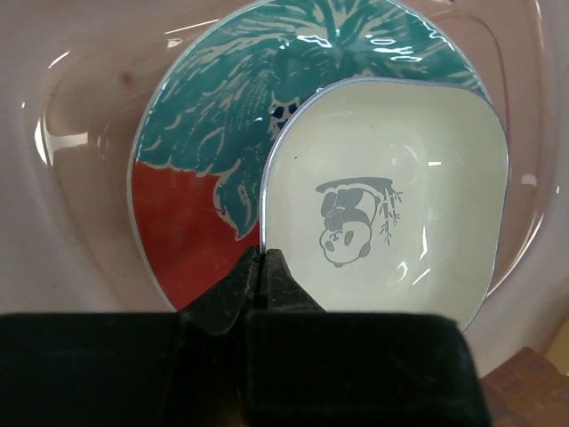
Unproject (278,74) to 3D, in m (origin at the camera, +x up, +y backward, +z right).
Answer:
(0.076, -0.186, 0.001)

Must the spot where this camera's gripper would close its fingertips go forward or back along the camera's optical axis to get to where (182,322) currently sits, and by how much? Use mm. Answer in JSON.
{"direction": "back", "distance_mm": 110}

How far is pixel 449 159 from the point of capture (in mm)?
197

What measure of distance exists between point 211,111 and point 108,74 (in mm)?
67

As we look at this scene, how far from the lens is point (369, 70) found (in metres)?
0.193

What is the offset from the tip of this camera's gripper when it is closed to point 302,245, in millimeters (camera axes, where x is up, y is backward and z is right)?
(1, -37, 19)

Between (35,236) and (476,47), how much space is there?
0.305m

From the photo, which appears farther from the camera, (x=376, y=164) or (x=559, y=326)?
(x=559, y=326)

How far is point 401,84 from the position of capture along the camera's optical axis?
0.165 meters

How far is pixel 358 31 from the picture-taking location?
182 millimetres

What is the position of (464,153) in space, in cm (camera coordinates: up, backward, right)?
(3.5, -19.3, 10.4)

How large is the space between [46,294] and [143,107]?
0.132 m

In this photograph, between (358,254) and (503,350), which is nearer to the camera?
(358,254)

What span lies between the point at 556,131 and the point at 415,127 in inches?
5.65

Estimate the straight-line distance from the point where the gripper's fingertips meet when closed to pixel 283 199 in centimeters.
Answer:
3.8

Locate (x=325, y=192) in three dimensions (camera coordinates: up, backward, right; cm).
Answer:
(1.3, -18.7, 2.6)

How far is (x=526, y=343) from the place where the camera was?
0.957 feet

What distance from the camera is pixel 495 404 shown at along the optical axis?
0.215 meters

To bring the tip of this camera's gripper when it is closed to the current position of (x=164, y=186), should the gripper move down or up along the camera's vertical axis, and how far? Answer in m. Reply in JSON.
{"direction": "up", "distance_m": 0.033}

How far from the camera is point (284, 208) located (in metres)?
0.178

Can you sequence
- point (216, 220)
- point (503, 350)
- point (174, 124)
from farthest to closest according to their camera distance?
point (503, 350) → point (216, 220) → point (174, 124)

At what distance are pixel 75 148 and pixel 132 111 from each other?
1.56 inches

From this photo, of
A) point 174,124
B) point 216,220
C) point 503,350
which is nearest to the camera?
point 174,124

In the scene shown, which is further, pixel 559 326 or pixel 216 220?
pixel 559 326

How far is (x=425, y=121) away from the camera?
185mm

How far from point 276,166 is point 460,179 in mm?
110

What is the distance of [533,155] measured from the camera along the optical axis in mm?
253
